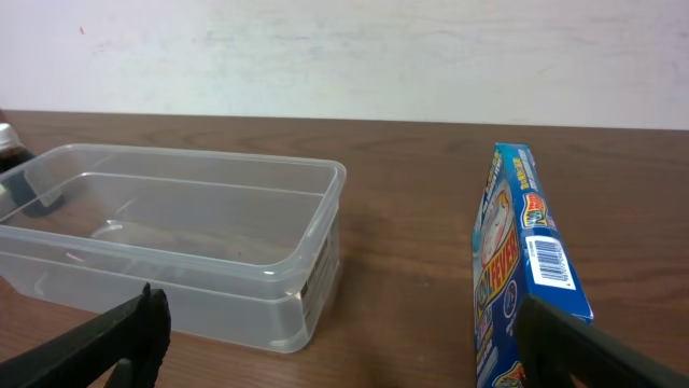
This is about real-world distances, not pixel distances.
| spatial distance point column 517, row 111 to point column 432, row 27 | 18.1 centimeters |
| spatial distance point column 107, row 50 to point column 550, row 121 | 79.4 centimeters |
| spatial distance point column 174, row 215 to point column 601, row 82 | 57.5 centimeters |
| point column 601, row 82 camera range | 47.9 centimeters |
| depth reading for point column 107, row 50 | 66.2 centimeters |
| point column 524, row 352 or point column 432, row 27 nearer camera | point column 524, row 352 |
